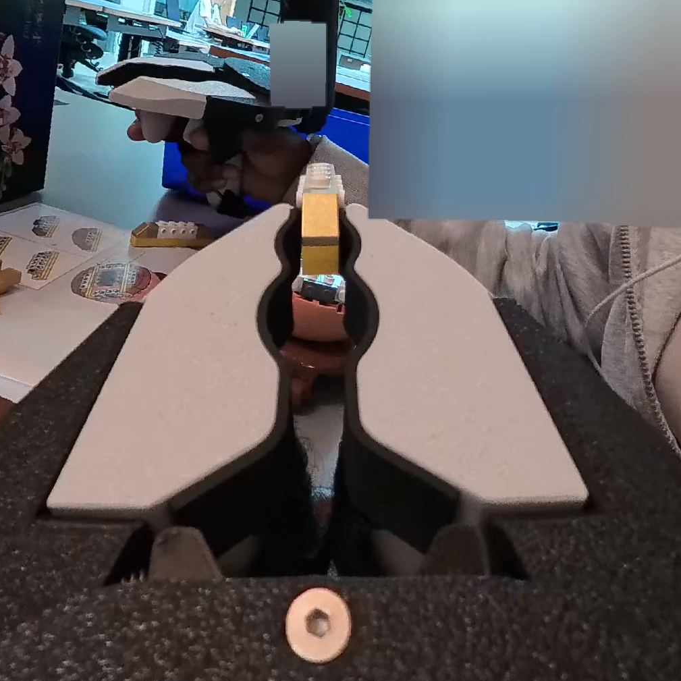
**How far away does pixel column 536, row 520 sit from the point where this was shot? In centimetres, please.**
6.8 cm, roughly.

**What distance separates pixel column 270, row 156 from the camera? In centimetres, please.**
That's 37.4 cm.

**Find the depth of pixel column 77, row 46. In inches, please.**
Looks like 126.9 in.

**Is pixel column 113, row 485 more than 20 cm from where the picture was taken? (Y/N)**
N

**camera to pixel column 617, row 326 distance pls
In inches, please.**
12.3 in from the camera.

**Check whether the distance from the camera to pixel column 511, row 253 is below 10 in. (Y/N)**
N

